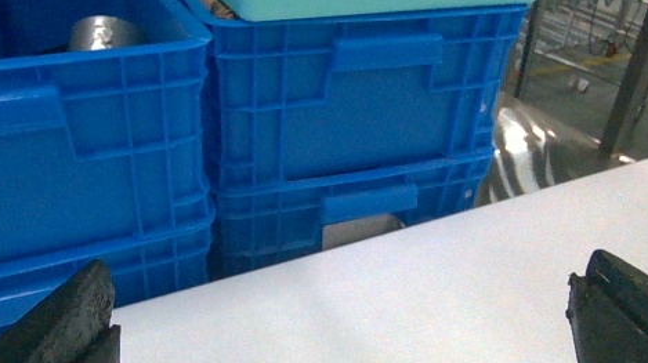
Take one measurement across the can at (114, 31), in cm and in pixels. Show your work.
Physical size: about 6.8 cm
Edge pixels: (71, 34), (140, 30)
Size in the image = sqrt((140 - 71)^2 + (34 - 30)^2) = 69 px
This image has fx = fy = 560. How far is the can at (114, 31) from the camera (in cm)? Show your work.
Distance = focal length * physical size / size in the image = 560 * 6.8 / 69 = 55.2 cm
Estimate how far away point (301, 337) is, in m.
0.430
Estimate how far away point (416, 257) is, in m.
0.521
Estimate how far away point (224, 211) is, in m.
0.519
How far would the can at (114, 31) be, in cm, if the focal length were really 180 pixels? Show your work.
Distance = focal length * physical size / size in the image = 180 * 6.8 / 69 = 17.7 cm
